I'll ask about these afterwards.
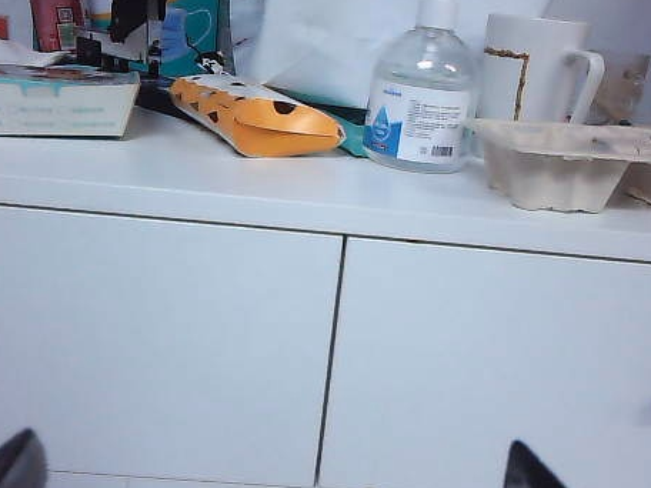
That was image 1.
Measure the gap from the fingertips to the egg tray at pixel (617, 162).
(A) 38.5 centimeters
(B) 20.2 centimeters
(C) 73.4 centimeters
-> A
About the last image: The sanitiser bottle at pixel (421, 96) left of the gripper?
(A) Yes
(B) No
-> B
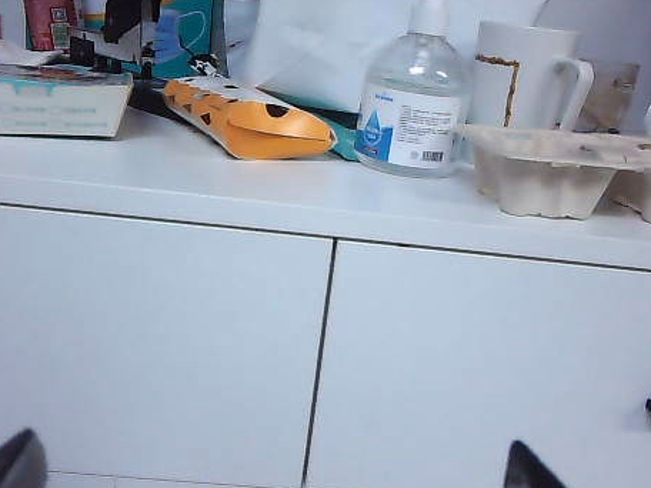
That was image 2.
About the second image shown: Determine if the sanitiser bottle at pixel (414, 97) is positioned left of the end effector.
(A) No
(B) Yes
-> A
